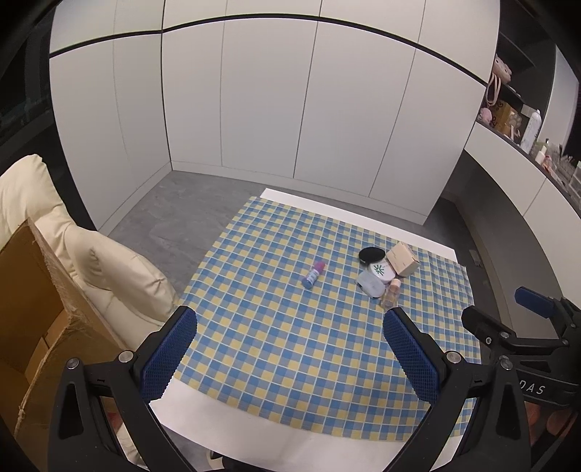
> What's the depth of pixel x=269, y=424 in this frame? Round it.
Approx. 22cm
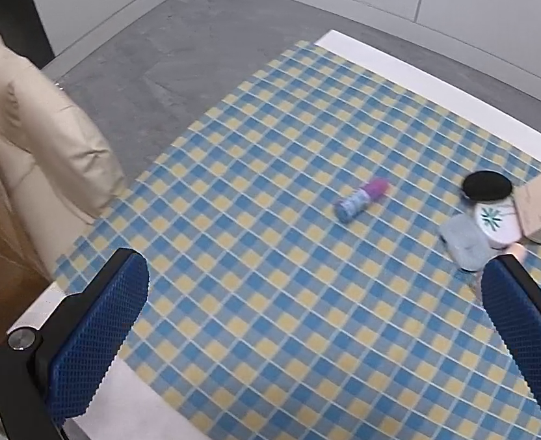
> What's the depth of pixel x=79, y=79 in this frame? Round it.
Approx. 114cm
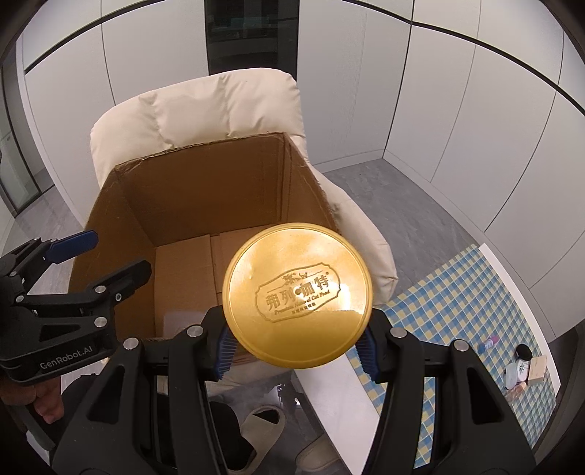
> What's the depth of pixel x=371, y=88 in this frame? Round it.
Approx. 103cm
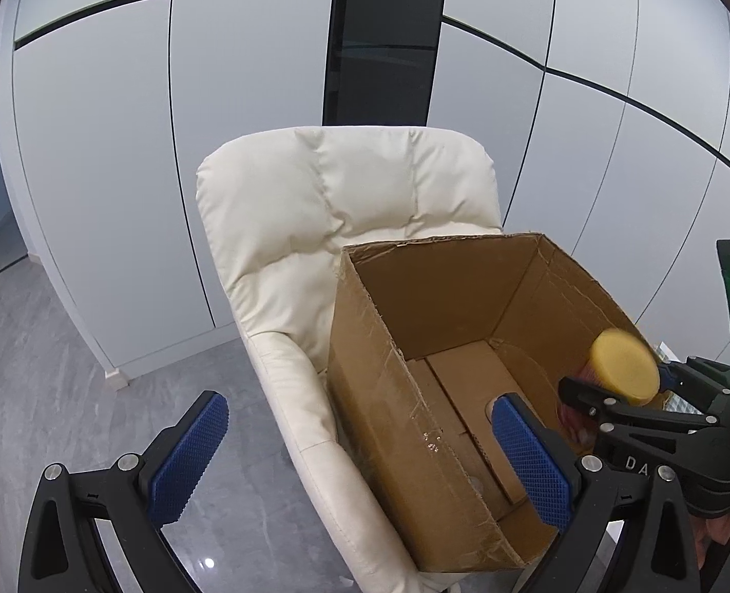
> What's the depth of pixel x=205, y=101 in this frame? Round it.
Approx. 52cm
